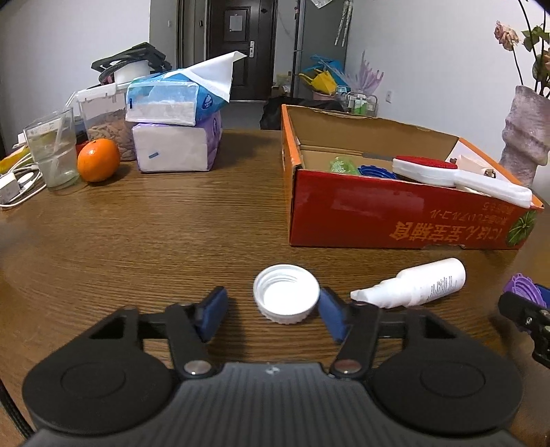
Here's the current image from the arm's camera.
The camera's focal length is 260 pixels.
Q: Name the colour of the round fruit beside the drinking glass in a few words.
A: Bright orange
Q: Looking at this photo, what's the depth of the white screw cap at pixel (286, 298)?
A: Approximately 16 centimeters
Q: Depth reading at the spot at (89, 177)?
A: Approximately 27 centimeters
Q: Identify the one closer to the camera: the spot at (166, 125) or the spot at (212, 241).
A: The spot at (212, 241)
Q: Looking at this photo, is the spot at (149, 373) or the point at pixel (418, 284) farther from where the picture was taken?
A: The point at pixel (418, 284)
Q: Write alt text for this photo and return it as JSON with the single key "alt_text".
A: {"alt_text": "A robot gripper's view of a small round object and a cylinder on a table, with an open box of items, tissue packs, a fruit and a drinking glass behind them."}
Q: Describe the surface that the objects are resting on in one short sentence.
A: The objects are on a brown wooden tabletop with visible grain.
